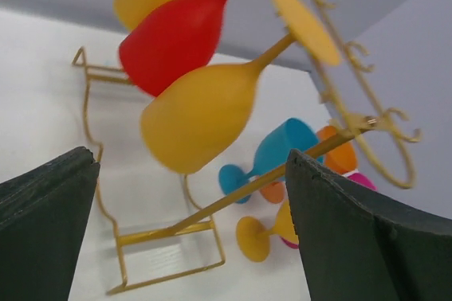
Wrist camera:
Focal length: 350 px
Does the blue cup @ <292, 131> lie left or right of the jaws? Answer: right
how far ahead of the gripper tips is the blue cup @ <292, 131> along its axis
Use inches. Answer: 9.4
